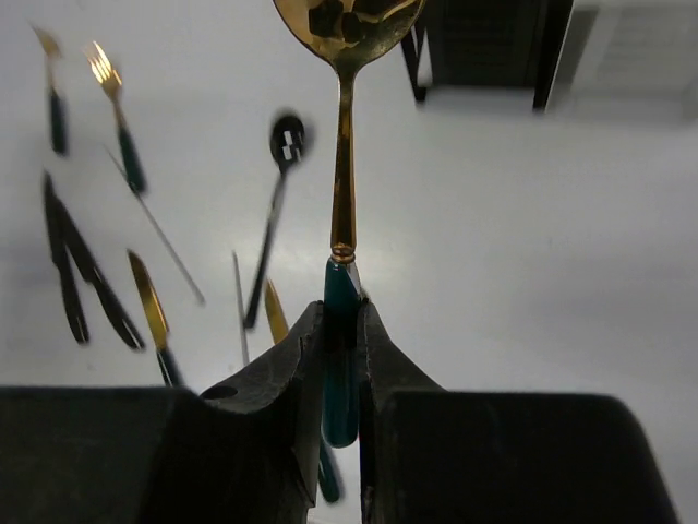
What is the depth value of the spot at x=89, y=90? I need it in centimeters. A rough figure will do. 48 cm.
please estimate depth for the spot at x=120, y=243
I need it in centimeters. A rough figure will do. 44 cm.
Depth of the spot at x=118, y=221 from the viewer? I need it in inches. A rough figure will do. 17 in.
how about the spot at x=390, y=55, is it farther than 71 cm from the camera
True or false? False.
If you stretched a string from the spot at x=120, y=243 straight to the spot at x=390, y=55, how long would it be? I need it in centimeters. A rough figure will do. 33 cm.
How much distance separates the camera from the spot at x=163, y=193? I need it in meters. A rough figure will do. 0.43 m.
